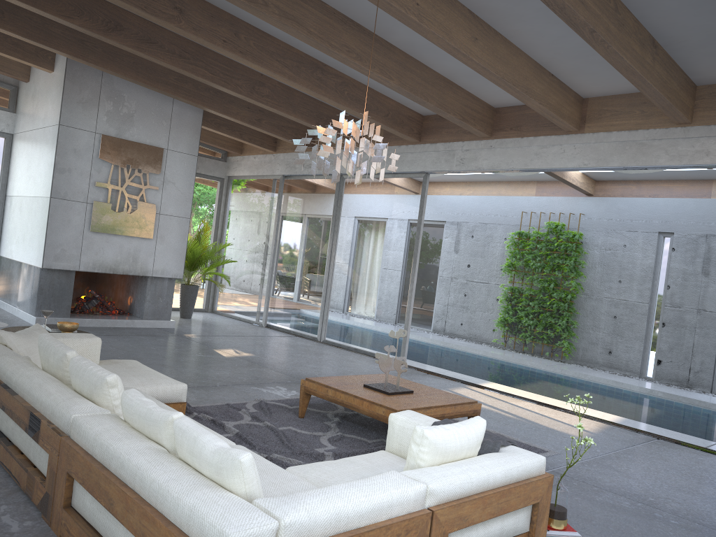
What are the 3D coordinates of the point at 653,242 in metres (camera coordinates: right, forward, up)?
(4.98, 10.46, 0.43)

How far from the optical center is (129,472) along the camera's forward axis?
2.37 meters

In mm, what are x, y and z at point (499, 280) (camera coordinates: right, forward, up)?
(2869, 12565, -248)

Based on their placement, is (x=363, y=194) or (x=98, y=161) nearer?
(x=98, y=161)

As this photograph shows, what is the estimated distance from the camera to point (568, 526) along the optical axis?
340cm

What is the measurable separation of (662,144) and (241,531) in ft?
19.6

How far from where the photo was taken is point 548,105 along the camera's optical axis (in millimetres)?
6470

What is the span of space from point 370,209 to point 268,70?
318cm

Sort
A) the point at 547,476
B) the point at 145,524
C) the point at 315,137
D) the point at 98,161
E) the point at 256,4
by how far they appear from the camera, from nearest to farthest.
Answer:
the point at 145,524, the point at 547,476, the point at 256,4, the point at 98,161, the point at 315,137

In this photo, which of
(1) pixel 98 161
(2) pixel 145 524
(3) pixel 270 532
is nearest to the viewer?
(3) pixel 270 532

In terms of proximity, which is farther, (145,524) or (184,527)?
(145,524)

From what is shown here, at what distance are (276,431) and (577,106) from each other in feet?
15.8

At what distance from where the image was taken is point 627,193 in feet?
35.9

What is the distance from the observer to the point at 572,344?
11.2 m

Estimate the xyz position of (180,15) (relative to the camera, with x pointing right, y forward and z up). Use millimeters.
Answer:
(-1746, 6083, 2480)

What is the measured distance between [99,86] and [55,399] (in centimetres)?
658

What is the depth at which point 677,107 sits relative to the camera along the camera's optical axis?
5.83 m

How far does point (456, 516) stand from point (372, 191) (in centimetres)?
724

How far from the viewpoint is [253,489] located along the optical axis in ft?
7.24

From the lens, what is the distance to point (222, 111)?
912cm

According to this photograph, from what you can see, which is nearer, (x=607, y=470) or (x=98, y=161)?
(x=607, y=470)

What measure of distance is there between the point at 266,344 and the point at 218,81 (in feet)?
12.3

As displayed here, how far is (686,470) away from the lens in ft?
16.8
